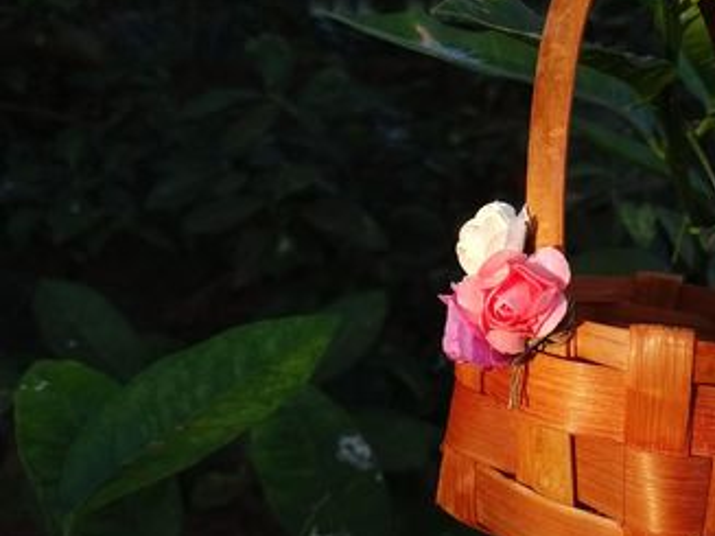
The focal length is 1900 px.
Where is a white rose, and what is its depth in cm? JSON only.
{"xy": [490, 235], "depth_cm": 42.4}
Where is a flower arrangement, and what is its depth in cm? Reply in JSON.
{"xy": [503, 292], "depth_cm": 41.6}
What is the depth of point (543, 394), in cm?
42.5
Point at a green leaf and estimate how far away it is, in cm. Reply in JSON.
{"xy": [493, 57], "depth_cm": 54.8}
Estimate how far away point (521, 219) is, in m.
0.43
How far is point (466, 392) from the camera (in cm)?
45.2
